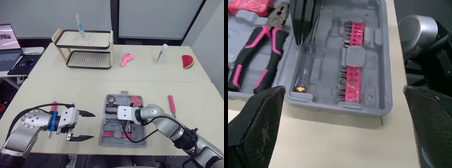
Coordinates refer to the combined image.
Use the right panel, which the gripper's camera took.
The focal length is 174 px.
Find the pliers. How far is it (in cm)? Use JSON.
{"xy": [274, 57], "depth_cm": 20.8}
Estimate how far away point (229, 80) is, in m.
0.199
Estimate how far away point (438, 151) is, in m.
0.070
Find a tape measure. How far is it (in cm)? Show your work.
Pixel: (250, 2)
Opposite edges: (231, 0), (273, 2)
Size in pixels = √((273 - 231)² + (2 - 0)²) = 42 px
True size ≈ 6.0 cm
Depth = focal length · true size / size in pixels = 174 · 6.0 / 42 = 24.9 cm
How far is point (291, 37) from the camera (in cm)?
22.2
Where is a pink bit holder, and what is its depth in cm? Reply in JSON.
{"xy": [353, 84], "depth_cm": 19.2}
